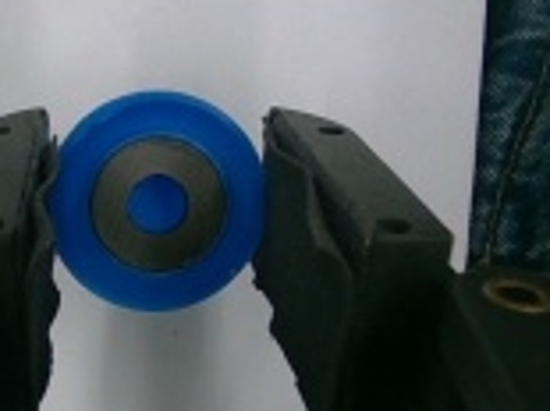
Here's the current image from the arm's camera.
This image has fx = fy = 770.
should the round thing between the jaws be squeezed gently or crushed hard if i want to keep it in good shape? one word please gently
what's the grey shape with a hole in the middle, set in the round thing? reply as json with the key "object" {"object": "ring"}
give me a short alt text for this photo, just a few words round object between two dark gripper jaws
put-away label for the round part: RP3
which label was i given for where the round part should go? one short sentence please the round part should go to RP3.
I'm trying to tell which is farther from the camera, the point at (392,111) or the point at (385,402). the point at (392,111)
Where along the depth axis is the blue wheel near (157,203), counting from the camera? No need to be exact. roughly 9 centimeters
